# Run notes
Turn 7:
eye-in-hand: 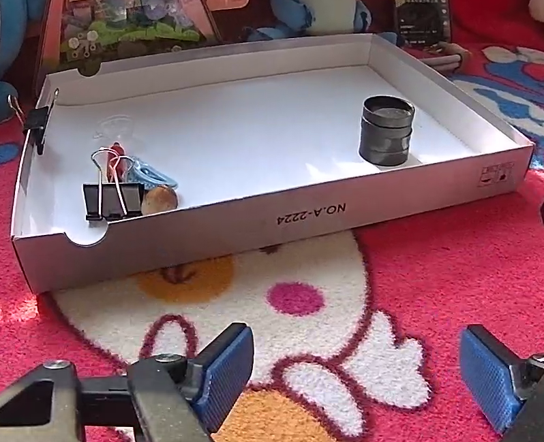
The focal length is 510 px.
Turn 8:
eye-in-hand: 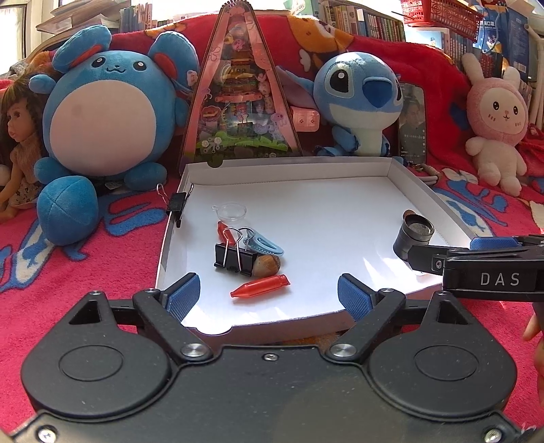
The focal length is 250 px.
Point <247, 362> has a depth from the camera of 56 mm.
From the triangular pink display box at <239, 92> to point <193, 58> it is 79 mm.
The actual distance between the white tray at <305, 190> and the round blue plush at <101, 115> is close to 270 mm.
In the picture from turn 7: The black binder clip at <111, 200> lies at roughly 271 mm from the camera.
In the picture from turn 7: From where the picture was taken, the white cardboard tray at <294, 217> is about 252 mm away.
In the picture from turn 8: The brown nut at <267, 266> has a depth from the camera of 193 mm.
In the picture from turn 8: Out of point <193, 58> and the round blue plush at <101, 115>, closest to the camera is the round blue plush at <101, 115>.
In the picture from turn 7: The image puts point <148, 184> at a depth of 285 mm.
